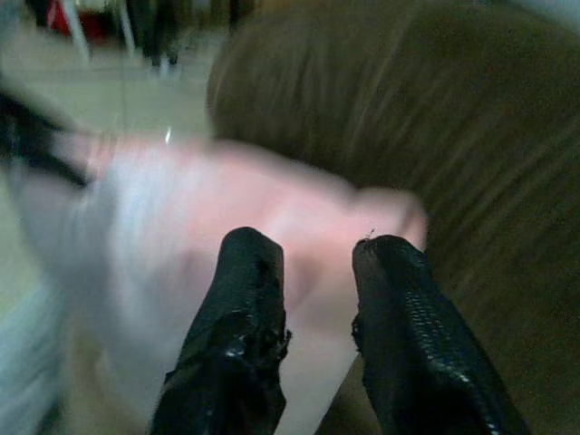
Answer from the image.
Along the viewing direction, how far away is the spot at (423, 174) in metres? Roughly is fine. Answer in JSON.
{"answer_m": 0.54}
Compute the norm of the vector from the spot at (498, 193) to the spot at (409, 110). Measure in metres. Roughly is fine. Answer in JSON.
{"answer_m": 0.19}
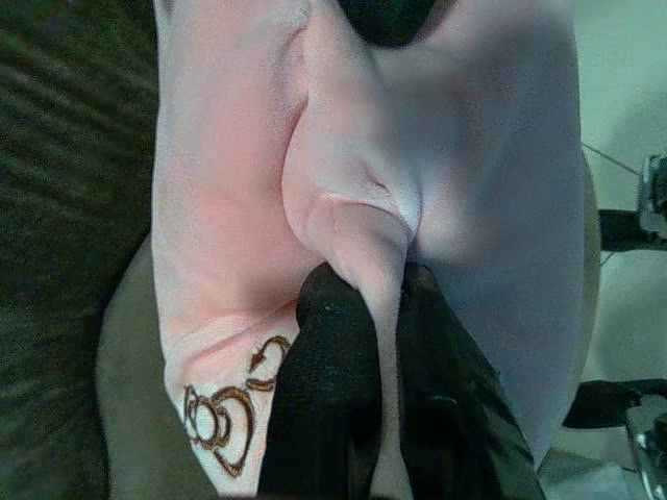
Along the viewing direction, how far away is the spot at (509, 336) in metres? Roughly is fine. Answer in JSON.
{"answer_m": 0.11}
Compute the norm of the vector from the spot at (222, 305) to the spot at (255, 38). Measure in metres. Roughly is fine. Answer in JSON.
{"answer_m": 0.07}
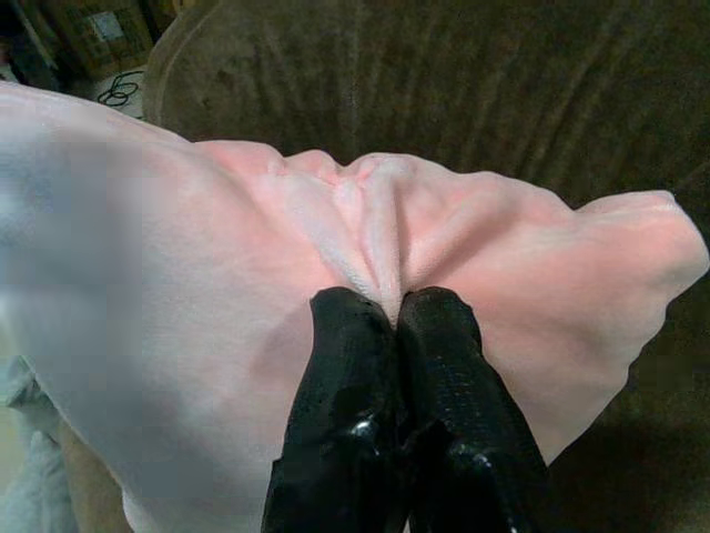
Along the viewing direction, how far away is the spot at (295, 87) in metres? Roughly is fine. Answer in JSON.
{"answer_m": 0.58}
Compute the norm of the vector from the spot at (427, 337) to the spot at (146, 333). Measure in metres. Roughly is fine. Answer in JSON.
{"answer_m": 0.08}
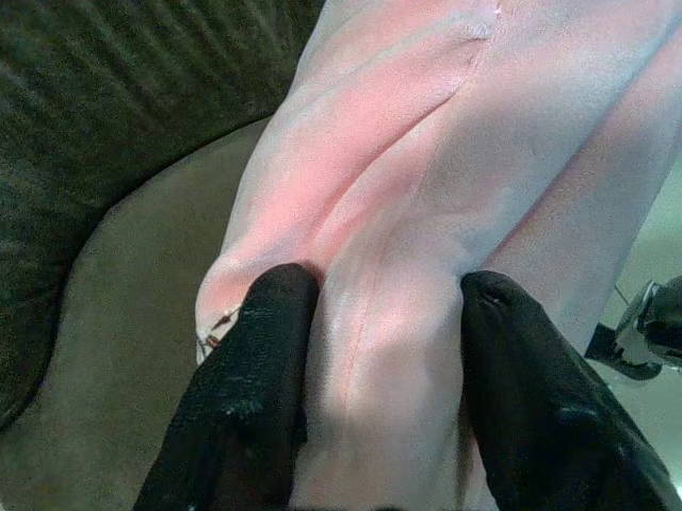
Along the viewing direction, how far away is the spot at (160, 94) in metres? Roughly is fine. Answer in JSON.
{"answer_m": 0.47}
Compute the norm of the vector from the spot at (406, 471) to the spot at (141, 256). Measure in metres. Roughly is fine. Answer in JSON.
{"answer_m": 0.51}
